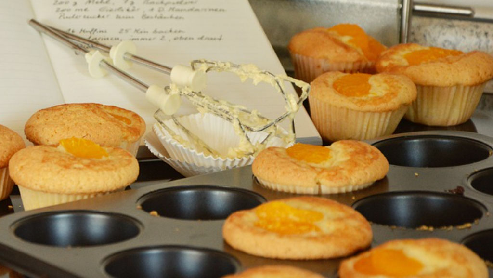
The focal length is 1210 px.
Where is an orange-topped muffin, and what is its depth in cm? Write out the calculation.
Pixel: (298, 229)
Edges: (222, 229), (370, 229)
Size in pixels = 370 − 222 = 148 px
True size ≈ 7.1 cm
Depth = focal length × true size / size in pixels = 1210 × 7.1 / 148 = 58.0 cm
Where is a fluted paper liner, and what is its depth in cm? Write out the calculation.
Pixel: (211, 138)
Edges: (154, 133), (287, 145)
Size in pixels = √((287 − 154)² + (145 − 133)²) = 134 px
True size ≈ 8.7 cm
Depth = focal length × true size / size in pixels = 1210 × 8.7 / 134 = 78.6 cm
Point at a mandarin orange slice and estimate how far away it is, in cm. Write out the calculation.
Pixel: (286, 218)
Edges: (255, 214), (321, 219)
Size in pixels = √((321 − 255)² + (219 − 214)²) = 66 px
True size ≈ 3.2 cm
Depth = focal length × true size / size in pixels = 1210 × 3.2 / 66 = 58.7 cm
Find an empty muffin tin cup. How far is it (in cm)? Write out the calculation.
Pixel: (420, 210)
Edges: (353, 206), (485, 212)
Size in pixels = √((485 − 353)² + (212 − 206)²) = 132 px
True size ≈ 7.2 cm
Depth = focal length × true size / size in pixels = 1210 × 7.2 / 132 = 66.0 cm
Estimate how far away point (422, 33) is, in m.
0.998
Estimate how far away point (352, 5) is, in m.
1.028
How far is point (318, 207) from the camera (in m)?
0.597
